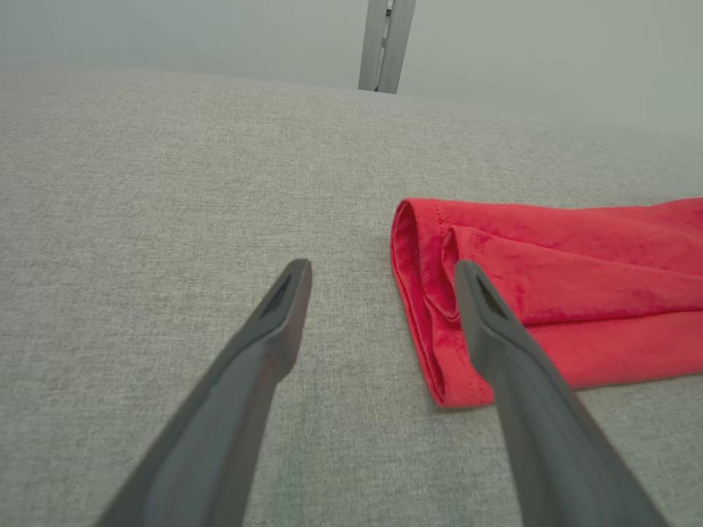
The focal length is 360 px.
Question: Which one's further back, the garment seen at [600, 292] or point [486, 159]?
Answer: Point [486, 159] is farther.

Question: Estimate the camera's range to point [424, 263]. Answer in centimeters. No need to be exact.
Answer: Depth: 17 centimeters.

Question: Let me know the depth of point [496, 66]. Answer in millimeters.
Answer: I'd estimate 648 millimeters.

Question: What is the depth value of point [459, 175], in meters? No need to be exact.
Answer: Point [459, 175] sits about 0.26 meters away.

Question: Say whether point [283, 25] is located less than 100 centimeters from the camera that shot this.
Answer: Yes

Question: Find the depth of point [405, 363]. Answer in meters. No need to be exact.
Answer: It's 0.16 meters away.

